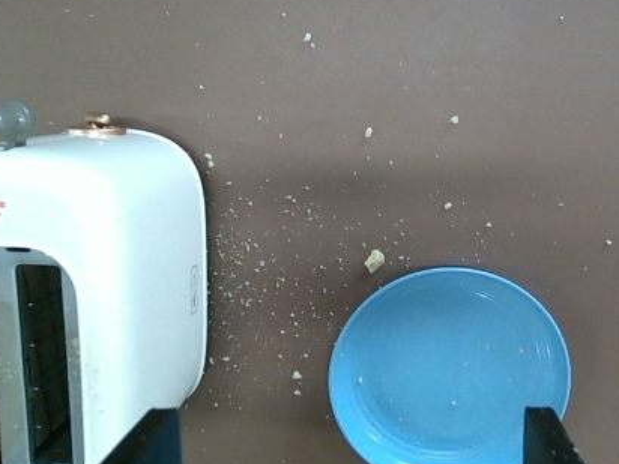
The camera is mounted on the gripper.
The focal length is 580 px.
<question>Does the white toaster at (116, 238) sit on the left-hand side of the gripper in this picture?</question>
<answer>yes</answer>
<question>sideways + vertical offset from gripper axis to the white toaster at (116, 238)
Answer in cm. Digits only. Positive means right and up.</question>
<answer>-14.3, 2.7</answer>
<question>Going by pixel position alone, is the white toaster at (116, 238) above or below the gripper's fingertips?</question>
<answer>above</answer>
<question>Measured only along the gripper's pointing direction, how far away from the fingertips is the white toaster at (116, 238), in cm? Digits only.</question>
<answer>16.1</answer>
